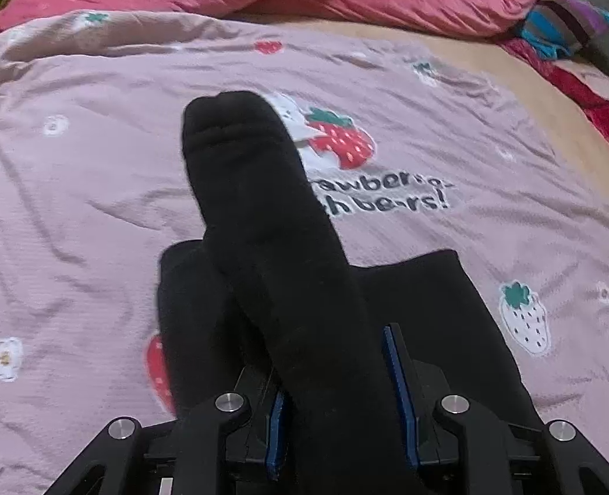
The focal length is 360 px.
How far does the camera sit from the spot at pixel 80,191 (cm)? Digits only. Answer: 28.3
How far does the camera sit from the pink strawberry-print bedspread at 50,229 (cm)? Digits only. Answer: 25.3
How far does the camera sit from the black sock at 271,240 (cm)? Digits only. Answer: 10.2
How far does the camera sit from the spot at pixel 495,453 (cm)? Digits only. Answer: 5.6
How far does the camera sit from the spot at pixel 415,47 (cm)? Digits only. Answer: 58.2
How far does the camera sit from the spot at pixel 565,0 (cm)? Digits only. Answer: 77.7
